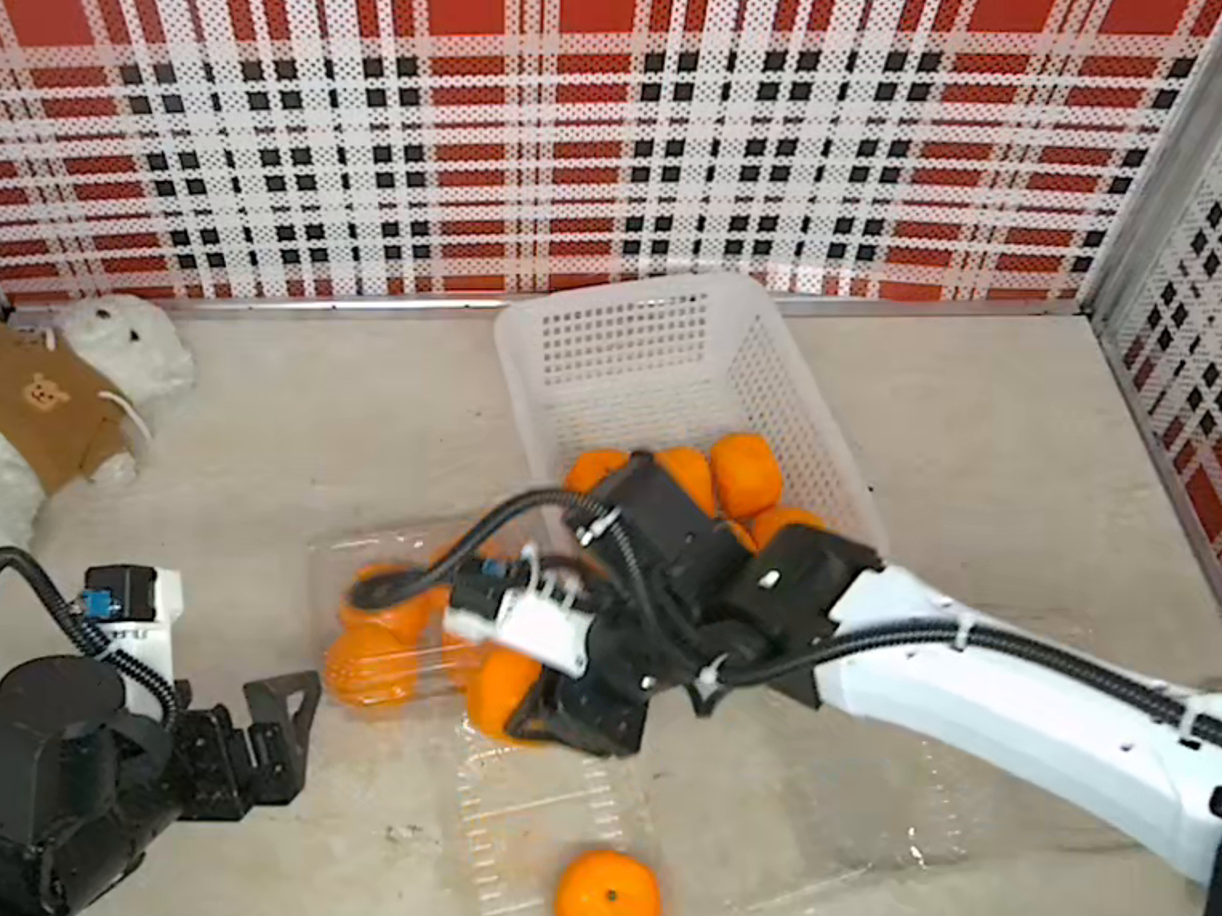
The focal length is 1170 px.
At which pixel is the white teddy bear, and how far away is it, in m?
(31, 410), 1.052 m
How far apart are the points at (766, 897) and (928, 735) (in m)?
0.315
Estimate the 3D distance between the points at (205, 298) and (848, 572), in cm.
88.6
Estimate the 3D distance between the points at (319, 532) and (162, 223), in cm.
37.8
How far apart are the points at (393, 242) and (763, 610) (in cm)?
76.9
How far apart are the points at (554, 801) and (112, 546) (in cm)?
46.5
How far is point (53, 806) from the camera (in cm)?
51.9
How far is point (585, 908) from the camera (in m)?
0.803
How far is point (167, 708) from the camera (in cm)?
61.5
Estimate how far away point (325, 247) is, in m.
1.244
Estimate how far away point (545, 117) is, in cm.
111.5
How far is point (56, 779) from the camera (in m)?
0.517
